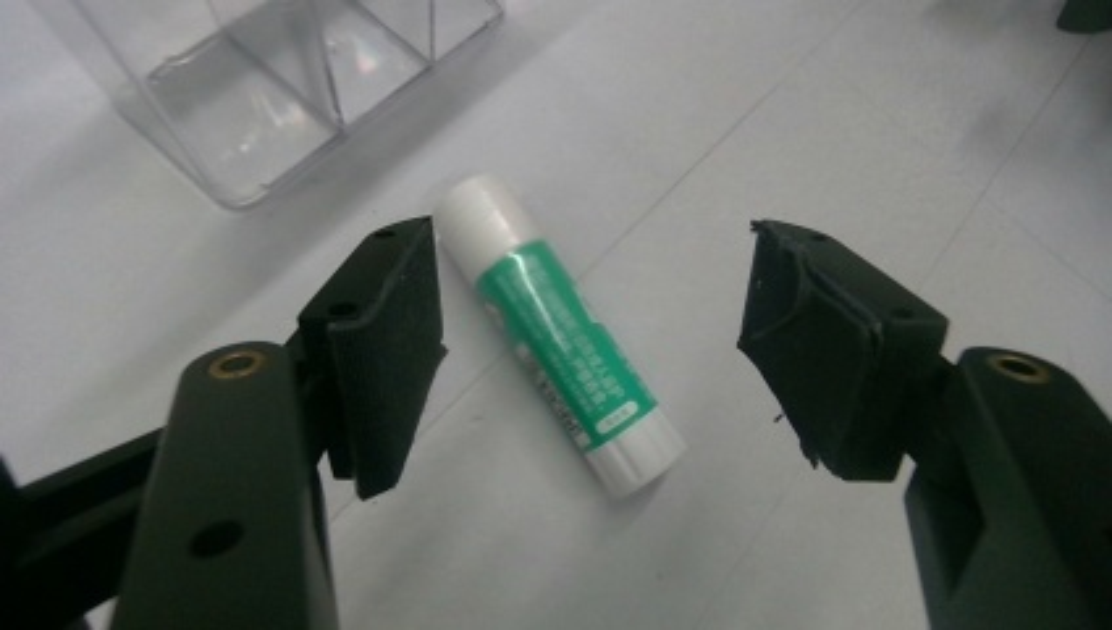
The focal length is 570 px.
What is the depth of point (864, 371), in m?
0.080
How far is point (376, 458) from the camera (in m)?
0.086
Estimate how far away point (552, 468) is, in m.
0.165
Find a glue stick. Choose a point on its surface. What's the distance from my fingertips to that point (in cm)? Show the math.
Where the fingertips would meet: at (581, 290), depth: about 10.8 cm
Glue stick: at (599, 400), depth: about 14.9 cm
Ahead = object depth - fingertip depth = 14.9 - 10.8 = 4.1 cm
Right of the fingertips: about 0.7 cm
Down from the fingertips: about 2.7 cm
Straight-line distance = sqrt(ahead^2 + right^2 + down^2) = sqrt(4.1^2 + 0.7^2 + 2.7^2) = 5.0 cm
